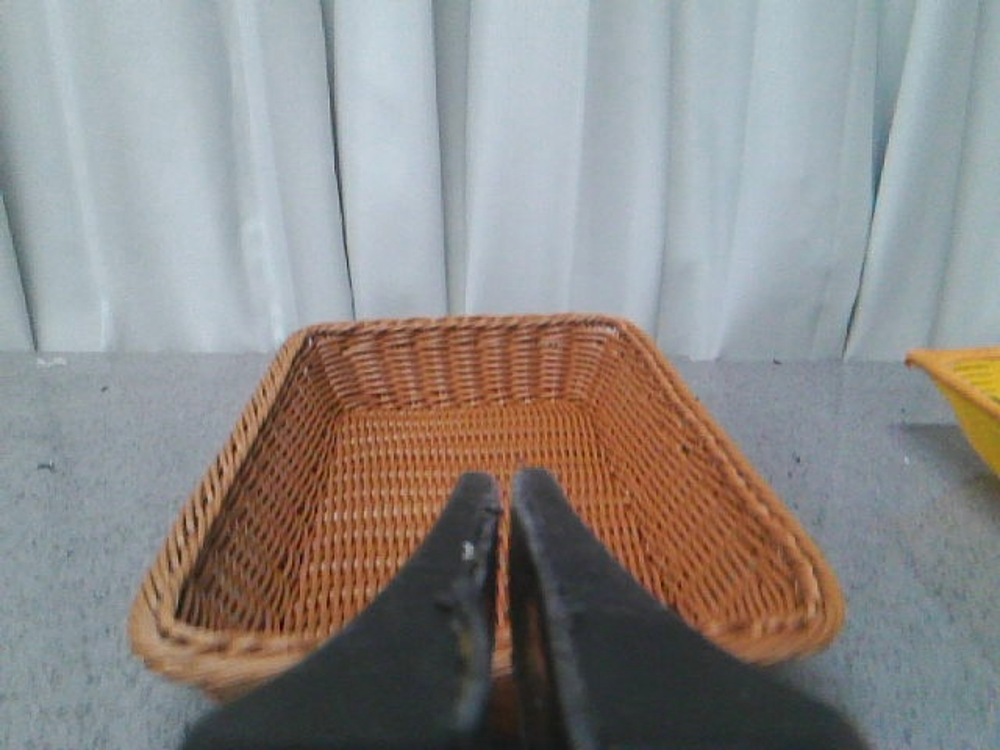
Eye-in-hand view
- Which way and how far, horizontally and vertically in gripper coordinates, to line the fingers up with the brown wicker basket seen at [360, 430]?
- Left by 0.086 m, down by 0.156 m
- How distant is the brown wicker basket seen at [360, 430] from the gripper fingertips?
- Roughly 0.394 m
